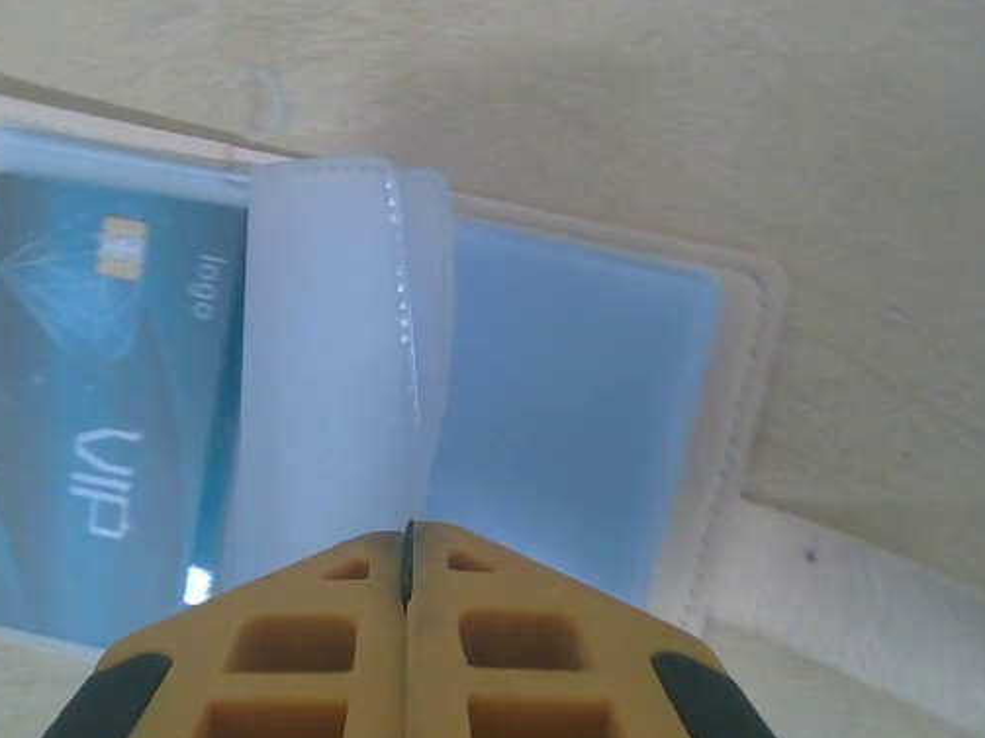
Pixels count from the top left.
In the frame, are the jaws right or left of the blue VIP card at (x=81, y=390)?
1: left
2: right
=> 2
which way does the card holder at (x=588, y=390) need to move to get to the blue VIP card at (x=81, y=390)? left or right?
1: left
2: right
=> 1
